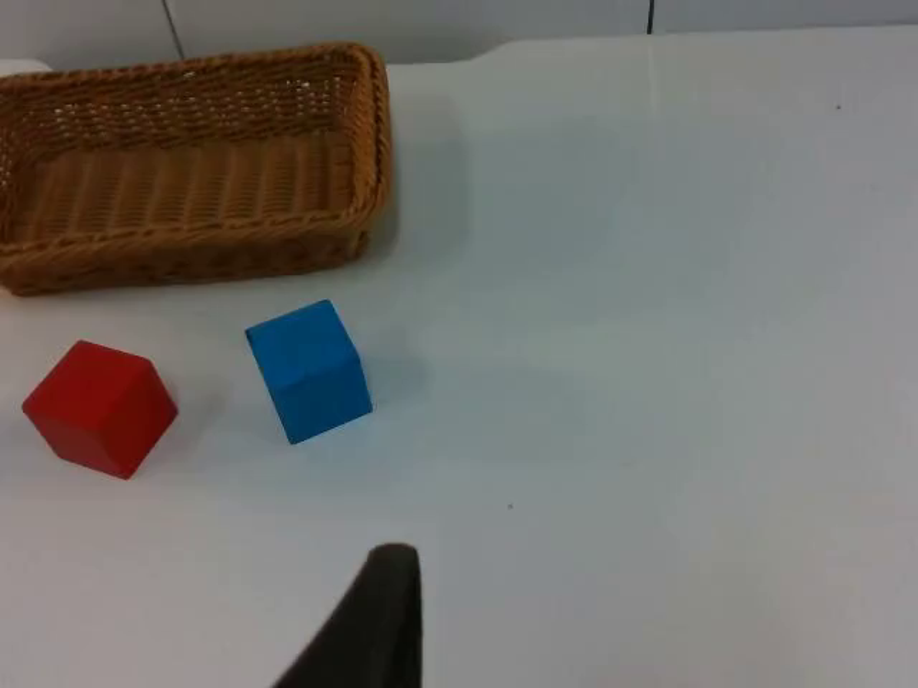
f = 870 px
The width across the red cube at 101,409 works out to 2.6 inches.
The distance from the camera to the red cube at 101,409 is 17.6 inches.
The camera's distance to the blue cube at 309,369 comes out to 17.9 inches.
